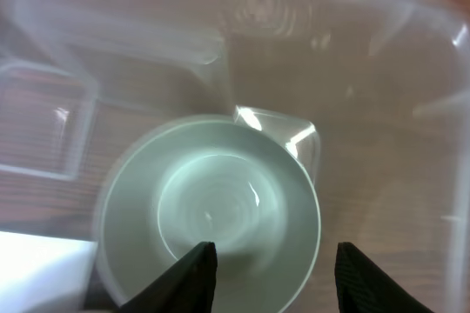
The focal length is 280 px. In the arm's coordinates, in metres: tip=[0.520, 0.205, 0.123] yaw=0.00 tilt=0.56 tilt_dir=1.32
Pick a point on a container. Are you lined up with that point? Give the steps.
Container: pixel (369, 68)
Spot straight below the gripper: (246, 218)
Offset right in the image ≈ 0.104 m
Offset up in the image ≈ 0.128 m
Image right, in the arm's axes = (cos(yaw), sin(yaw)) = (cos(0.00), sin(0.00)) = (1.000, 0.000)
Image up, in the arm's axes = (-sin(yaw), cos(yaw)) = (0.000, 1.000)
Move = offset right × image right + offset up × image up = 0.104 × (1.000, 0.000) + 0.128 × (0.000, 1.000) = (0.104, 0.128) m
Goal = tip + move = (0.520, 0.205) + (0.104, 0.128) = (0.624, 0.333) m
Length of the move = √(0.104² + 0.128²) = 0.165 m
Lined up (within 0.02 m)? 0.165 ≥ 0.02, so no
